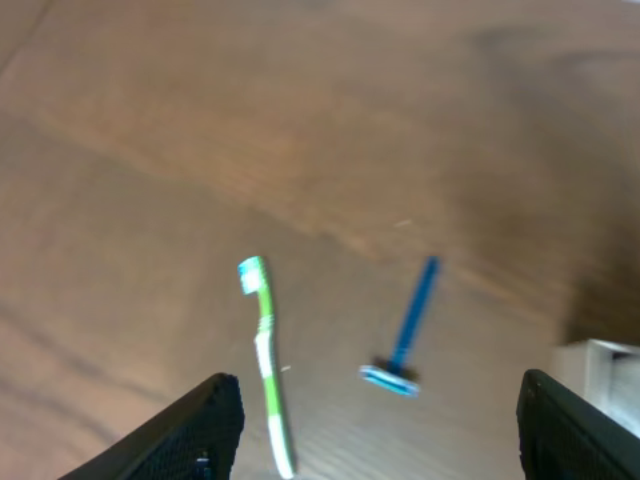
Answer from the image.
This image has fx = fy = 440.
Looking down the gripper's axis, the fingertips are behind the green toothbrush by 282 mm.
The horizontal offset in the image from the tool tip to the green toothbrush is 109 mm to the left.
